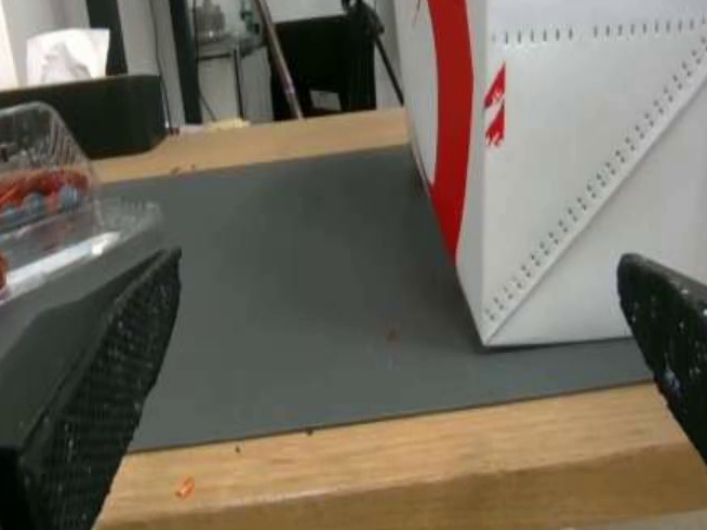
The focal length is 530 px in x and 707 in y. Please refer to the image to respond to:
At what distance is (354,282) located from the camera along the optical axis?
0.990 ft

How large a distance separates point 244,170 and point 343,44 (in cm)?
207.5

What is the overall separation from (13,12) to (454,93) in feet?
2.654

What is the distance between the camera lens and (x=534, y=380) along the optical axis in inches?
8.19

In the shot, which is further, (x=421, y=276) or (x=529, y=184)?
(x=421, y=276)

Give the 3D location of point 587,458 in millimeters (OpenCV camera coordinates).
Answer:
(77, 48, 174)

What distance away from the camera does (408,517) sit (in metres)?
0.174

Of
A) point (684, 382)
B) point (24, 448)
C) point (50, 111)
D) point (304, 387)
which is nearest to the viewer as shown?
point (24, 448)

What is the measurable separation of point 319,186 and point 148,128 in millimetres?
364

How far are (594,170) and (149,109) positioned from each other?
0.658 meters

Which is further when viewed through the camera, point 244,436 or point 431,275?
point 431,275

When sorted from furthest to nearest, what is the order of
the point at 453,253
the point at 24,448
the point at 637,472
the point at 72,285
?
the point at 72,285 → the point at 453,253 → the point at 637,472 → the point at 24,448

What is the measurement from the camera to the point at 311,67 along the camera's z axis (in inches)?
106.10

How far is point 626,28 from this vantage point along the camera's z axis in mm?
187

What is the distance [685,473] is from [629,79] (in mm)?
105

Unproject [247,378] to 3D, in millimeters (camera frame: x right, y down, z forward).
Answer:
(-47, 37, 231)

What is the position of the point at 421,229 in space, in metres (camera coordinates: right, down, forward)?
(0.046, -0.018, 0.359)

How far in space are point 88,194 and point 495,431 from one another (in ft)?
1.354

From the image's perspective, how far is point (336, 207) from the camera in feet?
1.385

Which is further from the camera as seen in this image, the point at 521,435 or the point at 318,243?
the point at 318,243

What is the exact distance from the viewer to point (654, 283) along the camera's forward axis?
0.345 feet

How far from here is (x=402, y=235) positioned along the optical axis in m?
0.354

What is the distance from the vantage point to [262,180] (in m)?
0.522
